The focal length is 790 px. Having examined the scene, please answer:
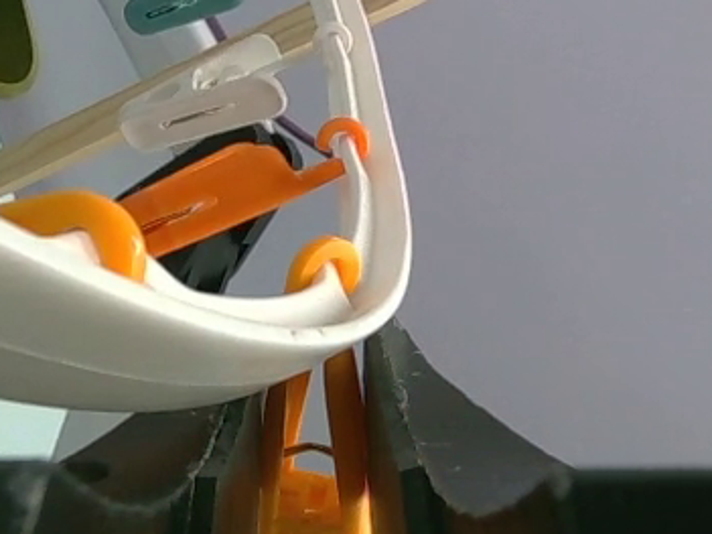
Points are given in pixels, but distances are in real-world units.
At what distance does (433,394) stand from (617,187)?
69.1 centimetres

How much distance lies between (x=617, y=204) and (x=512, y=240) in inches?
4.04

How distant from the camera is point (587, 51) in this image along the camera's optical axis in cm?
75.2

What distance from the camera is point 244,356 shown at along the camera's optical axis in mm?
88

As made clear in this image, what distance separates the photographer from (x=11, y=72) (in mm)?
637

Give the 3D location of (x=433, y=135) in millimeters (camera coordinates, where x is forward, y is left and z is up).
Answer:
(778, -74, 131)

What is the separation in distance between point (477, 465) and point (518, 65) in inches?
28.84

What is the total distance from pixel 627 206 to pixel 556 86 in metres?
0.132

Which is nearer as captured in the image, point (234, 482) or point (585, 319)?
point (234, 482)

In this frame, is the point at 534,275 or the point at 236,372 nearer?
the point at 236,372

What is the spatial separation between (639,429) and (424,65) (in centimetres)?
40.0

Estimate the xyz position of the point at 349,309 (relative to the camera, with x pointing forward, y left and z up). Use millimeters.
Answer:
(117, 1, -6)

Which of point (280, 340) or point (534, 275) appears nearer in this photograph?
point (280, 340)

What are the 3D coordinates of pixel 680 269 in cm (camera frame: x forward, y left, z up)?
(73.6, -29.7, -0.1)

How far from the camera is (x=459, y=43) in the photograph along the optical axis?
2.540 feet

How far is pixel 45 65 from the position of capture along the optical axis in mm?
831

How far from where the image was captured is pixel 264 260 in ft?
2.482

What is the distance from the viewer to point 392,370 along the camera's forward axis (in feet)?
0.361

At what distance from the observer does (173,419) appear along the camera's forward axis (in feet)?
0.301

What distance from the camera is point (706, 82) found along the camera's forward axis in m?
0.733
